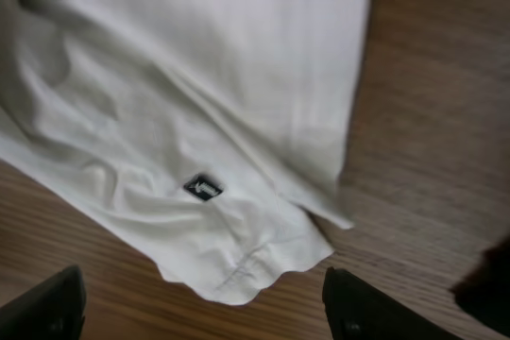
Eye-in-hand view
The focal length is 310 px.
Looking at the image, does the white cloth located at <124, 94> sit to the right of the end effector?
no
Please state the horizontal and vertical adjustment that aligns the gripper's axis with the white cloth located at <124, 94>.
left: 4.2cm; up: 4.2cm
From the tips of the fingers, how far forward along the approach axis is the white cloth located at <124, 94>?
7.8cm
